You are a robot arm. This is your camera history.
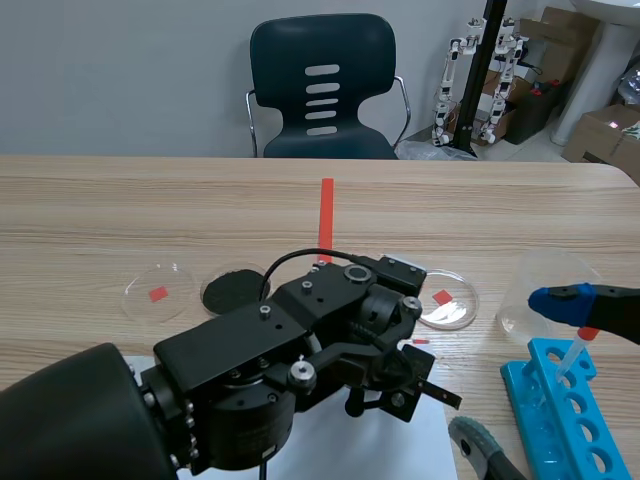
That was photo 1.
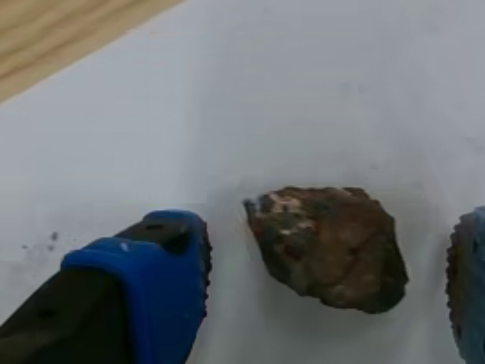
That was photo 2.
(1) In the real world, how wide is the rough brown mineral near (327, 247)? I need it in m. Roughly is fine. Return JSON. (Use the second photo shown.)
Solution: {"value_m": 0.02}
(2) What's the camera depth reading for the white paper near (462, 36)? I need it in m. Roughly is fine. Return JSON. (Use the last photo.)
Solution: {"value_m": 0.11}
